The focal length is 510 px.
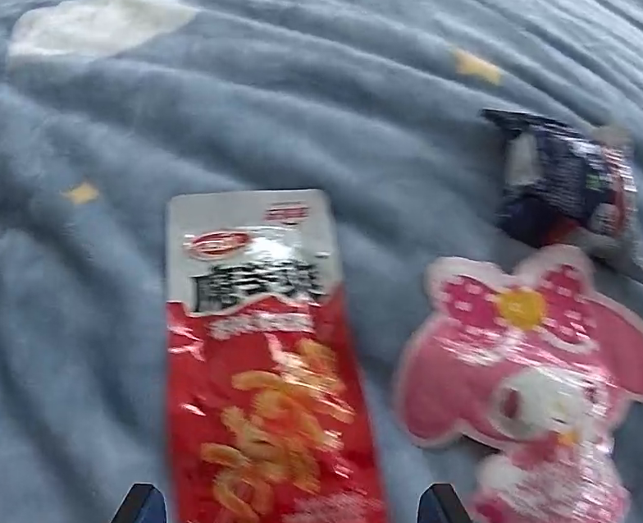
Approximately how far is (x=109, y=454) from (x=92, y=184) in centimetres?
11.9

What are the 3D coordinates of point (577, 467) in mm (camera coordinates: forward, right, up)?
(140, 86, -63)

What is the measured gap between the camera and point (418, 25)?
0.309 metres

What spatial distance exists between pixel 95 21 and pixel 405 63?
21.7 cm

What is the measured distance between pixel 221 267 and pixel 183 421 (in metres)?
0.058

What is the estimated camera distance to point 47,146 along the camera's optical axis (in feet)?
0.716

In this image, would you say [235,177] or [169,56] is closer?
[235,177]

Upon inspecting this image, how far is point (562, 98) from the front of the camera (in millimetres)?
270

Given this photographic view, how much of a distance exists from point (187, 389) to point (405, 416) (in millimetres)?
70

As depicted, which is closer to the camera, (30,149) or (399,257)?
(399,257)

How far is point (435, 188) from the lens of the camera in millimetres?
210

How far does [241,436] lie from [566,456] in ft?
0.346

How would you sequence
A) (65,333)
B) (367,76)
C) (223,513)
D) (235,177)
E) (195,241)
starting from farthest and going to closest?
(367,76) → (235,177) → (195,241) → (65,333) → (223,513)

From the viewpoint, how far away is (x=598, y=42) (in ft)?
1.157

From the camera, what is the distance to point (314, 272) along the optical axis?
18.0cm

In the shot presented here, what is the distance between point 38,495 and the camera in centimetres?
12.7

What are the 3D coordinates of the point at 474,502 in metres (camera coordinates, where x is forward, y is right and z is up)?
(0.138, 0.049, -0.072)

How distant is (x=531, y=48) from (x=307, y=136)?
0.194 meters

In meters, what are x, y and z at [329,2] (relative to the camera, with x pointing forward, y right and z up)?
(0.323, 0.008, 0.185)

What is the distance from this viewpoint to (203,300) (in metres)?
0.169

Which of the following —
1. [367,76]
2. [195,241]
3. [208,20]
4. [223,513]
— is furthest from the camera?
[208,20]

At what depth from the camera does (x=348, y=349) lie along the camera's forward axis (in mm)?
164

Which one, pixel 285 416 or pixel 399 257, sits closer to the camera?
pixel 285 416
